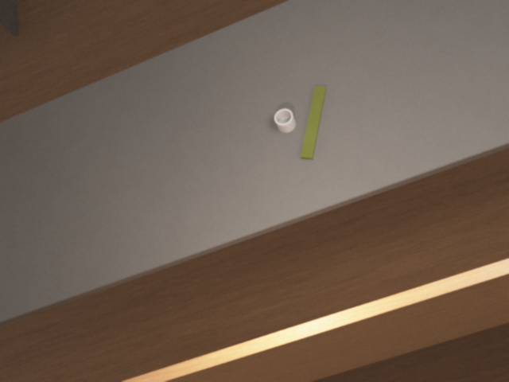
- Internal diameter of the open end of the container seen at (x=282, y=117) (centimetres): 4
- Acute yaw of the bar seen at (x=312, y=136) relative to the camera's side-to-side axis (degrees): 77
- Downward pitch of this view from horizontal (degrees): 63
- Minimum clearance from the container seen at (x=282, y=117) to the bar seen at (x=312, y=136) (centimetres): 3
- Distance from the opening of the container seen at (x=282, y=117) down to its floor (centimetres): 3
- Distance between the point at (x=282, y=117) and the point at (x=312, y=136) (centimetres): 10
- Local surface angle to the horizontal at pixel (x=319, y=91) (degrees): 0
